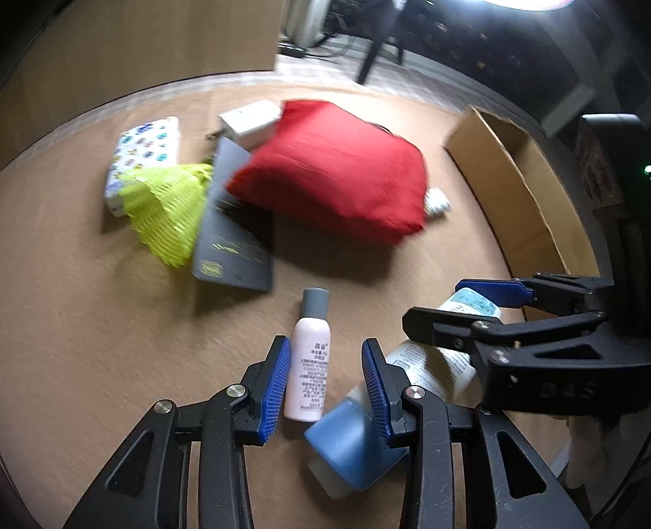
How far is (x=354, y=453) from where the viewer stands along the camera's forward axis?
0.273 ft

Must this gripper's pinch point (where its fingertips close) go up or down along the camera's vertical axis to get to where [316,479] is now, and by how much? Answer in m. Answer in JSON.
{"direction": "down", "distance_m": 0.083}

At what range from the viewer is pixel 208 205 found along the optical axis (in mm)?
120

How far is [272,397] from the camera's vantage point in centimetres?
8.1

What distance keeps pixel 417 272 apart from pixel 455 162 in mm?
165

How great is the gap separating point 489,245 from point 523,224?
0.141 feet

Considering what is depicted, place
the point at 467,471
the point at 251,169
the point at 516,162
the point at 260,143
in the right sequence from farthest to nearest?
the point at 516,162 → the point at 260,143 → the point at 251,169 → the point at 467,471

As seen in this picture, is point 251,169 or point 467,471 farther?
point 251,169

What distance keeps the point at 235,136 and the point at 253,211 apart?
0.214ft

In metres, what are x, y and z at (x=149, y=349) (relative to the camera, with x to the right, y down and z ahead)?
(-0.101, 0.041, 0.112)

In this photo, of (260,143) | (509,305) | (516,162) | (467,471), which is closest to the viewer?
(467,471)

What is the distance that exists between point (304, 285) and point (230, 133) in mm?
126

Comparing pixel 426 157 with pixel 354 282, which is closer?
pixel 354 282

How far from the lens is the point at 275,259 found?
14.9cm

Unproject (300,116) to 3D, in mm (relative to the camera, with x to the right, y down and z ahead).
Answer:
(-18, -109, 144)

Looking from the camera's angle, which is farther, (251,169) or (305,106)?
(305,106)

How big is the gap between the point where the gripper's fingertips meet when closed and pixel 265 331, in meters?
0.034

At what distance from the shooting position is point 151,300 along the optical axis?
0.398ft

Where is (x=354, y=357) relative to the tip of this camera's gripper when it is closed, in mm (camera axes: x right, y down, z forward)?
(17, 12, 11)

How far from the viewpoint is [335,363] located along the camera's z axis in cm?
13.7

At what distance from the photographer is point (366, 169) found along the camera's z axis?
0.135m

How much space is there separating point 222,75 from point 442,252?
1.026ft

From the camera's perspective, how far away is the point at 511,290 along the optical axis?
0.452 ft

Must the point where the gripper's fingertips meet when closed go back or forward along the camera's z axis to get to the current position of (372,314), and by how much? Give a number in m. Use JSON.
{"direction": "forward", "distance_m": 0.022}

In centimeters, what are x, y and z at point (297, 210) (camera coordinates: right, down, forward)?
(-1.7, -3.7, 13.6)

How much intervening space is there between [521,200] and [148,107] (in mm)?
384

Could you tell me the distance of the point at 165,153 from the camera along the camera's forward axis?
0.124 m
